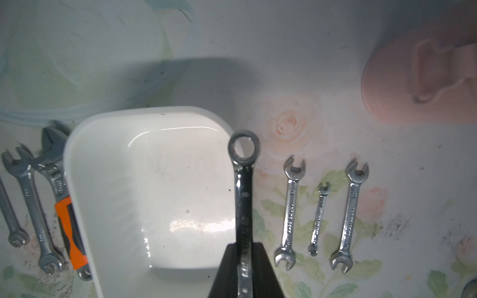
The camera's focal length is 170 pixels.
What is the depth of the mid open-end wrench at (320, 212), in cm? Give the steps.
Physical span ≈ 9.8 cm
Edge pixels: (313, 256), (325, 186)
Span in pixels = √((325 − 313)² + (256 − 186)²) = 71 px
Depth = focal length × physical span ÷ span in pixels = 170 × 9.8 ÷ 71 = 23.5 cm
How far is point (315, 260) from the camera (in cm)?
24.3
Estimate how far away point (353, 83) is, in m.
0.201
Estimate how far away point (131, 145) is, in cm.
21.7
